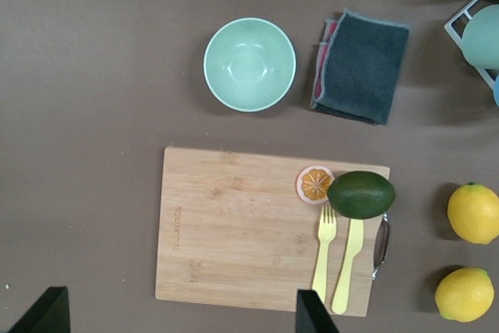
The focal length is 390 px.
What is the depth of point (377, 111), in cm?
53.9
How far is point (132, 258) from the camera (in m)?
0.60
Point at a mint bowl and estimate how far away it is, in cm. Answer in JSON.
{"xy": [250, 56], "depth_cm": 53.9}
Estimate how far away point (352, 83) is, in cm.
53.3
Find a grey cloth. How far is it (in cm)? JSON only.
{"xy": [359, 72], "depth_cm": 53.2}
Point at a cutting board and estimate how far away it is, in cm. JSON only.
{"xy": [239, 231], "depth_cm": 57.7}
